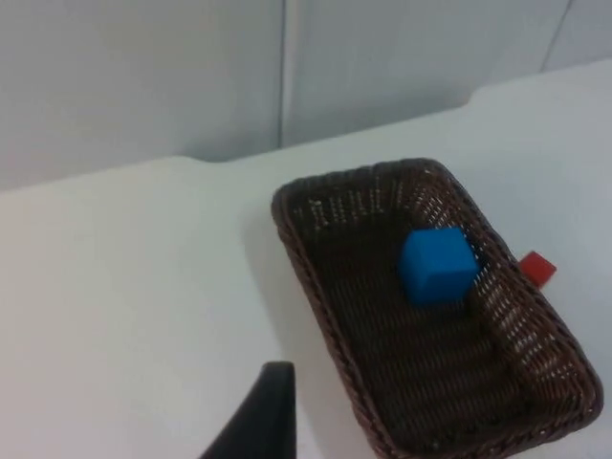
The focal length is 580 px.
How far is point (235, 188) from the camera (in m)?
0.65
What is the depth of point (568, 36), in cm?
81.5
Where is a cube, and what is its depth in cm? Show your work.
Location: (437, 265)
Endpoints: (398, 270), (477, 263)
Span in pixels = sqrt((477 - 398)^2 + (270 - 263)^2) = 79 px
Physical span: about 7.7 cm
Depth = focal length * physical span / span in pixels = 580 * 7.7 / 79 = 56.5 cm
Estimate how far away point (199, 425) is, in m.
0.47
